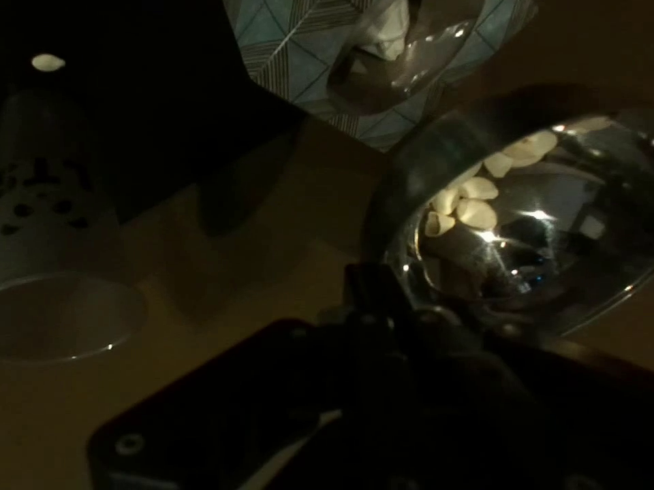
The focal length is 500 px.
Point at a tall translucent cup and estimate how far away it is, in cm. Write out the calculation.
Location: (52, 308)
Edges: (41, 360), (90, 130)
Size in the image = sqrt((90 - 41)^2 + (360 - 130)^2) = 235 px
Physical size: about 16.3 cm
Distance from the camera = focal length * physical size / size in the image = 500 * 16.3 / 235 = 34.7 cm
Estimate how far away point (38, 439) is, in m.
0.46
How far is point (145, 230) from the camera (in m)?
0.48
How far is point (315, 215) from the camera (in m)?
0.41
